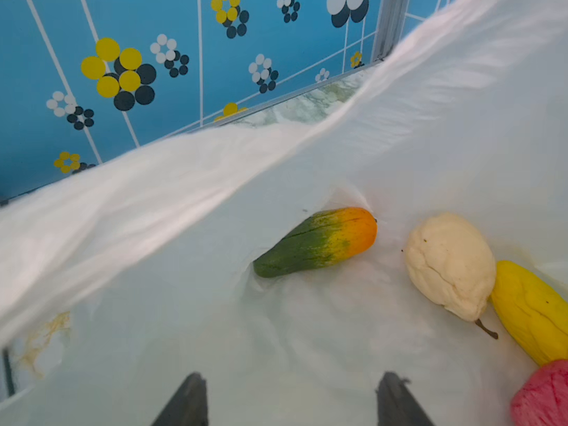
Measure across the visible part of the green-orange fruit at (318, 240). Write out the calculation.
Real span ≈ 12.6 cm
Opposite edges: (253, 262), (376, 221)
Span in the image = √((376 - 253)² + (262 - 221)²) = 130 px
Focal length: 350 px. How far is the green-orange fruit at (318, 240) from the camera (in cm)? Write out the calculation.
Depth = focal length × real span / span in the image = 350 × 12.6 / 130 = 33.9 cm
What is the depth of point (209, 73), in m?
0.550
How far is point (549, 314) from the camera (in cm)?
27.5
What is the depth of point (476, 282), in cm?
29.4
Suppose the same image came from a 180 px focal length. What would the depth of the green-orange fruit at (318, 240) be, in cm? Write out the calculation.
Depth = focal length × real span / span in the image = 180 × 12.6 / 130 = 17.4 cm
